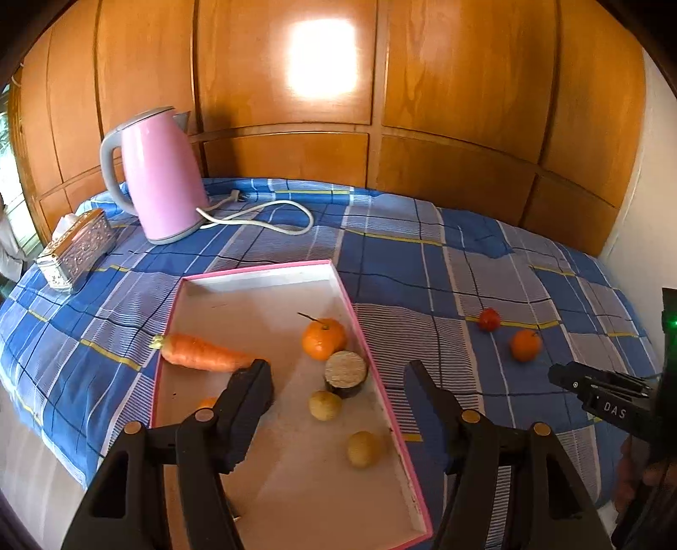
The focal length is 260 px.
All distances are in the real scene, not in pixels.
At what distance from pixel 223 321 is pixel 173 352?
0.082 m

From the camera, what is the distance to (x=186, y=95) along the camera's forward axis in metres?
0.381

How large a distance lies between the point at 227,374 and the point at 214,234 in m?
0.285

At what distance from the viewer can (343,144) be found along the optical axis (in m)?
0.461

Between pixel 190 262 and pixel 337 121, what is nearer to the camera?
pixel 190 262

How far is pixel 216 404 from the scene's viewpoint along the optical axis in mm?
79

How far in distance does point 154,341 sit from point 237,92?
0.501m

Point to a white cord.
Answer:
(310, 218)

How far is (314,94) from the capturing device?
0.392 m

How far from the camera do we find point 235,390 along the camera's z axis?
3.50 inches

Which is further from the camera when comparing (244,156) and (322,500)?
(244,156)

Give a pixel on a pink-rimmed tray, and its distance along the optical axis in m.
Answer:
(383, 394), 0.190 m

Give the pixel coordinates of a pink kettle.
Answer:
(159, 176)

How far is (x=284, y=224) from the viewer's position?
0.430m

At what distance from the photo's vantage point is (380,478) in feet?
0.532

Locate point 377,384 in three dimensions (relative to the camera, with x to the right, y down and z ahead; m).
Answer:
(0.033, 0.072, 0.199)

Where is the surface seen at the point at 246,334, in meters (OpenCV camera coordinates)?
(-0.094, 0.042, 0.259)

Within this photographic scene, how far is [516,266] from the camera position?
0.369m

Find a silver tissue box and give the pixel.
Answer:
[76,250]

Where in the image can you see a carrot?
(199,352)

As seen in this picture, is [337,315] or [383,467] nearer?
[383,467]

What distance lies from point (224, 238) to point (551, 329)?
0.531m

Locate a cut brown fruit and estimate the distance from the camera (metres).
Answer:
(346, 373), 0.205 metres
